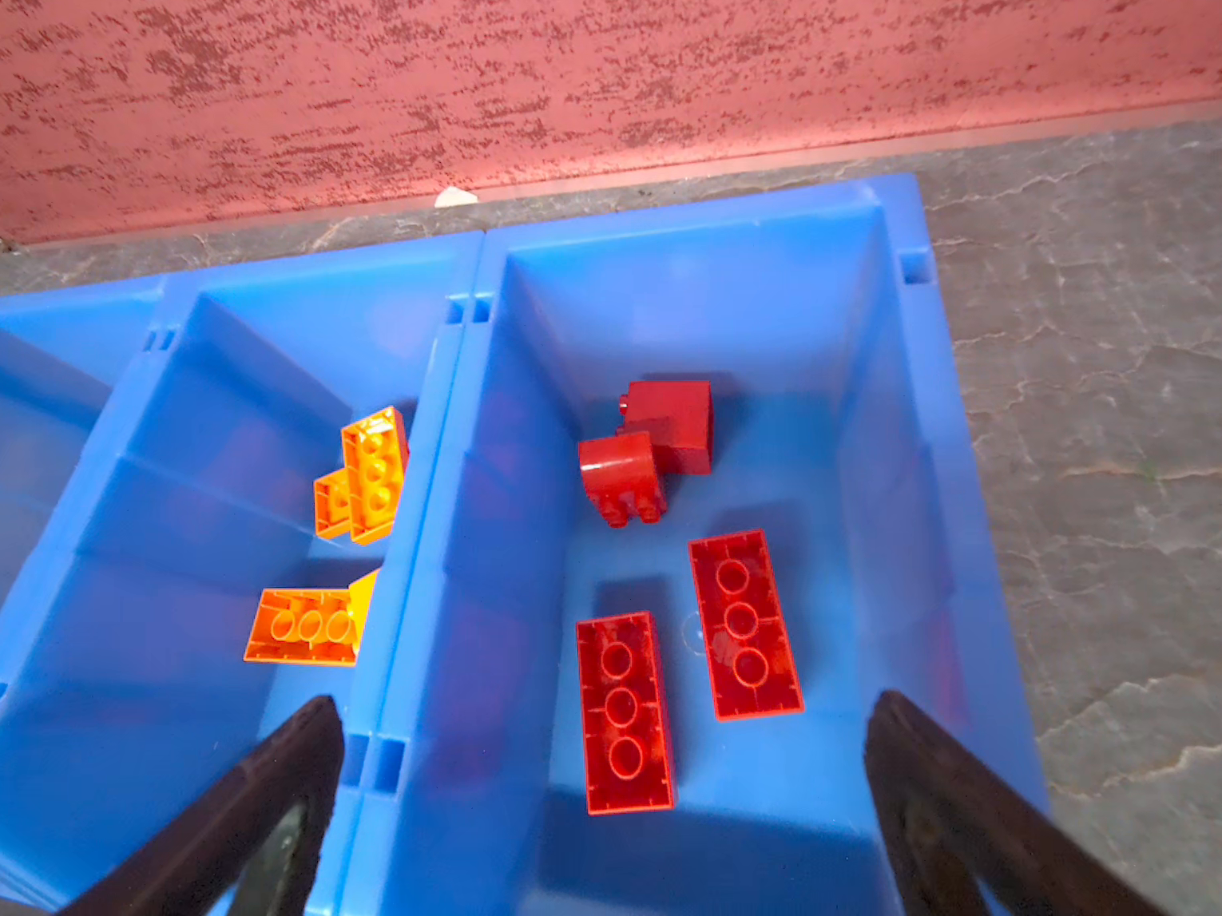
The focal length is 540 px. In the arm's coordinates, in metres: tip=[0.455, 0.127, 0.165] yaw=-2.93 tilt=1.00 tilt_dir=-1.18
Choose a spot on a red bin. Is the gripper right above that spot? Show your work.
Red bin: at (668, 231)
Where the gripper would land: (687, 737)
Gap right in the image ≈ 0.019 m, ignoring height (the point only appears left of the landing spot because of the viewpoint)
Gap up in the image ≈ 0.146 m
Image right, in the arm's axes = (cos(yaw), sin(yaw)) = (cos(-2.93), sin(-2.93)) = (-0.978, -0.210)
Image up, in the arm's axes = (-sin(yaw), cos(yaw)) = (0.210, -0.978)
Move = gap right × image right + gap up × image up = 0.019 × (-0.978, -0.210) + 0.146 × (0.210, -0.978) = (0.012, -0.147) m
New position = tip + move = (0.455, 0.127) + (0.012, -0.147) = (0.467, -0.020) m
Distance to move = √(0.012² + (-0.147)²) = 0.147 m
Lined up (within 0.02 m)? 0.147 ≥ 0.02, so no
